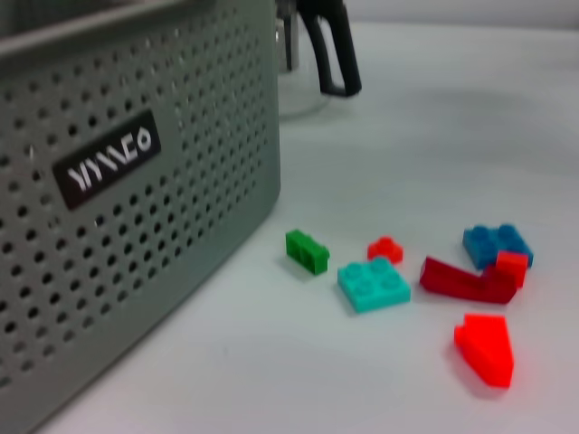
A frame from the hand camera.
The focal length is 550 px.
**Question:** Would nudging the green block seen at (302, 249) leftward in the camera's view give it more room from the blue block seen at (483, 243)?
**Answer:** yes

**Question:** If the camera image is displayed rotated a half-turn, which side, left or right, would the green block seen at (302, 249) be on relative to the blue block seen at (483, 243)?
**Answer:** right

